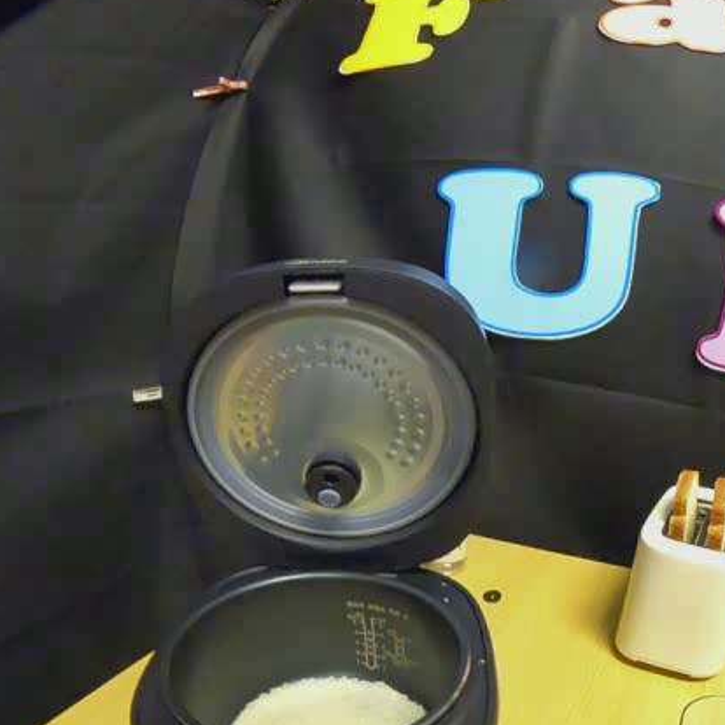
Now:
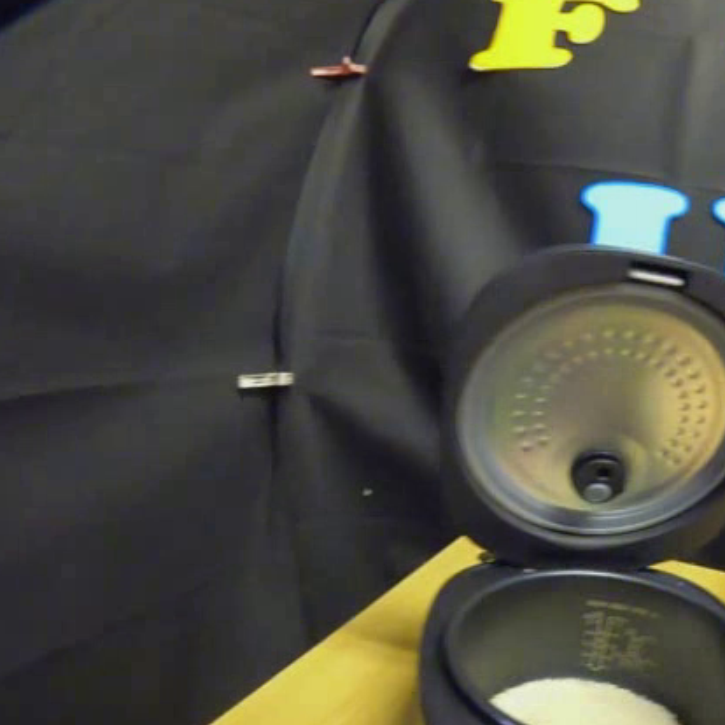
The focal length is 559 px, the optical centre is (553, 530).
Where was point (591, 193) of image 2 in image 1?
[446, 184]
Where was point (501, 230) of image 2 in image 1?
[363, 228]
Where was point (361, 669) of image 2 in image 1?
hidden
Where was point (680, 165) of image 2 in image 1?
[535, 146]
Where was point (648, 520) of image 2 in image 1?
[396, 522]
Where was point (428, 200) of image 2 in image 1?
[298, 206]
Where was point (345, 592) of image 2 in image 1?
hidden
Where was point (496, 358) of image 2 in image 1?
[207, 377]
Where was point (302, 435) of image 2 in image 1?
hidden
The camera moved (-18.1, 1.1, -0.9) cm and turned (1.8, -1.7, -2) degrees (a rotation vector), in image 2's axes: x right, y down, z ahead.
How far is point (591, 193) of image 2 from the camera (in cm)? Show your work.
In image 1: (446, 184)
Lens distortion: too large to triangulate
Depth ~ 73.5 cm
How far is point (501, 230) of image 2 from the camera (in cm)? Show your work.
In image 1: (363, 228)
Lens distortion: too large to triangulate
Depth ~ 79.5 cm
